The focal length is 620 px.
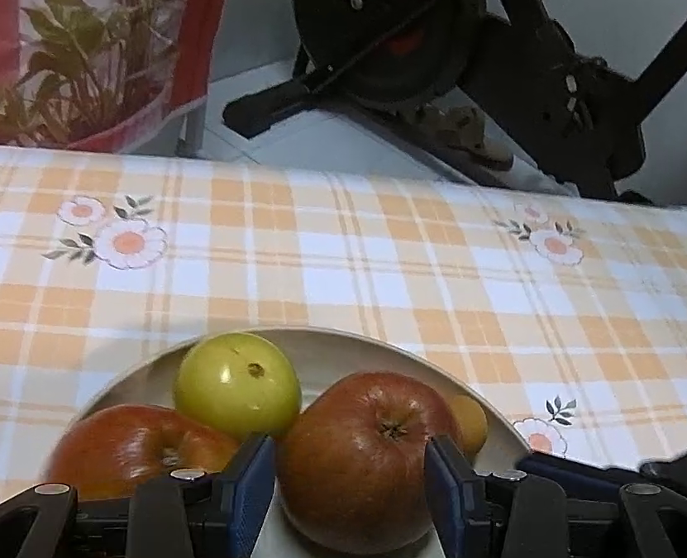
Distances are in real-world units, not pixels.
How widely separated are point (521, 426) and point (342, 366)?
95mm

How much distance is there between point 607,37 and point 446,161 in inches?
18.50

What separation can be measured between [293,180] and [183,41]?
0.592m

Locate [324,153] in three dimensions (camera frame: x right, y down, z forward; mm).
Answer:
(-41, -271, 1315)

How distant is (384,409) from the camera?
0.197m

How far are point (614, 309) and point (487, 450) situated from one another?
0.171 m

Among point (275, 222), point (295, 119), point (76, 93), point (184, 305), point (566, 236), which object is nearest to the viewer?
point (184, 305)

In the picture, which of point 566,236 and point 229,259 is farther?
point 566,236

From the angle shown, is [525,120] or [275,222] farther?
[525,120]

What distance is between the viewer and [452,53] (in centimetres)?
117.6

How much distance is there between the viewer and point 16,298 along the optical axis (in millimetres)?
267

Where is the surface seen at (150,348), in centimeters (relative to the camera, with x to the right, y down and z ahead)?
(-8.6, 3.1, 26.7)

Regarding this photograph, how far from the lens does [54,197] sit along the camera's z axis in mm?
324

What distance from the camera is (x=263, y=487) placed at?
0.406 ft

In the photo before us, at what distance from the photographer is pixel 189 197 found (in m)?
0.350

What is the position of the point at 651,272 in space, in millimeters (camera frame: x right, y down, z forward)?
(220, -6, 403)

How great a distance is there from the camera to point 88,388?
243 mm

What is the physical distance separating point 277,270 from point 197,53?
0.712m

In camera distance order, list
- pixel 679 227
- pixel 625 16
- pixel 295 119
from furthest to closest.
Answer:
1. pixel 295 119
2. pixel 625 16
3. pixel 679 227

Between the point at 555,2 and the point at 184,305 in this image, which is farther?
the point at 555,2

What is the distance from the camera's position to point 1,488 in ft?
0.658

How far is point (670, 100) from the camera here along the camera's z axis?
118.4 centimetres

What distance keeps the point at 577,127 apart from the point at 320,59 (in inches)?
24.05
